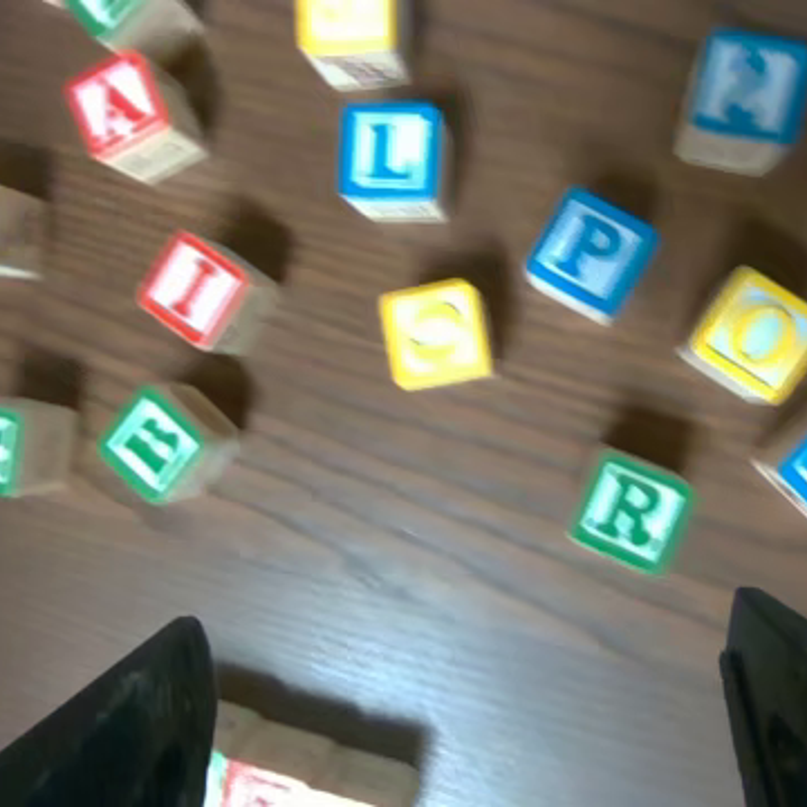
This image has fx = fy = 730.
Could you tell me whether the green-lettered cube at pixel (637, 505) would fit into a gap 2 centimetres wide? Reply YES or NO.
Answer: NO
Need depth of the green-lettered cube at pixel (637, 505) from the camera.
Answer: 22.0 centimetres
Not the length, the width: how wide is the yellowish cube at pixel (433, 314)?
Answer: 3.3 centimetres
